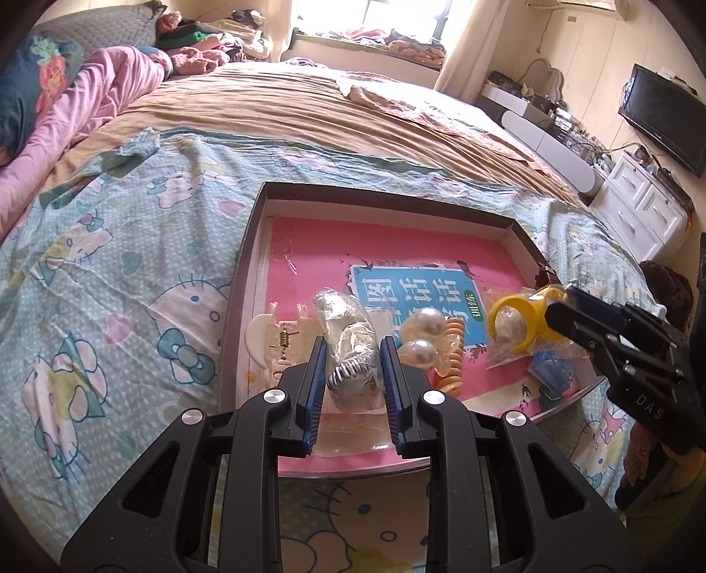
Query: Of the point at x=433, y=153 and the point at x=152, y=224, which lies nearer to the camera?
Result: The point at x=152, y=224
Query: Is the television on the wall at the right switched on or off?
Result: Off, with a dark screen
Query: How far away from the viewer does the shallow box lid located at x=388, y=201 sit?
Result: Around 26.2 cm
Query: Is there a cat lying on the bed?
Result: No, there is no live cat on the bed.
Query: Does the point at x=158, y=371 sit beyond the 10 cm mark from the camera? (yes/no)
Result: Yes
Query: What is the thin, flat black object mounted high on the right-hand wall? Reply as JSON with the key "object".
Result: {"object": "television"}
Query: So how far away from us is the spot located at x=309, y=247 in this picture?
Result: Around 23.1 cm
